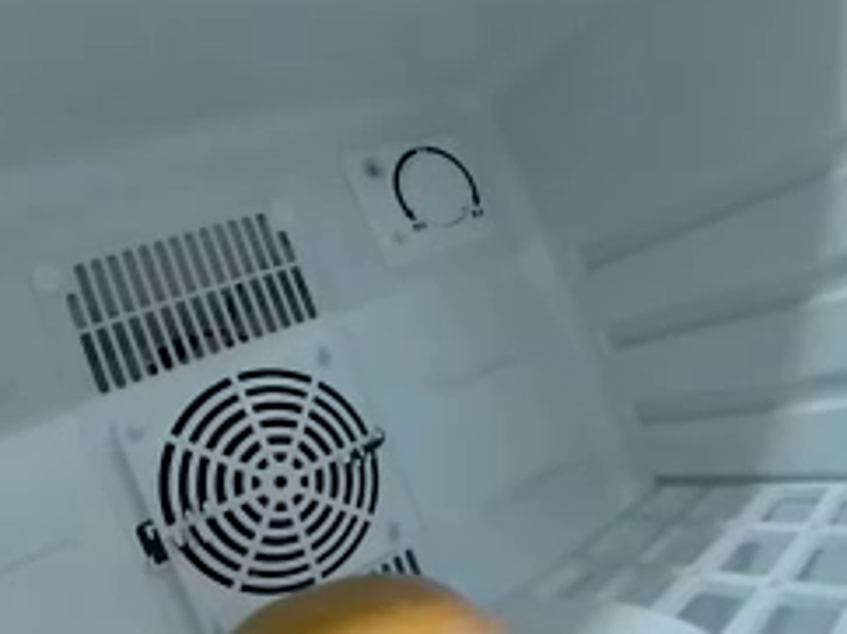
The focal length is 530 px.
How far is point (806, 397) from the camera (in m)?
0.174
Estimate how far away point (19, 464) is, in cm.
15.8
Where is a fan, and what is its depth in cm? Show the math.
Position in the image: (267, 478)
Edges: (155, 481), (379, 481)
Size in pixels = 379 - 155 = 224 px
Actual size ~ 8.3 cm
Depth = focal length * actual size / size in pixels = 530 * 8.3 / 224 = 19.6 cm
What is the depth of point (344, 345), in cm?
21.1
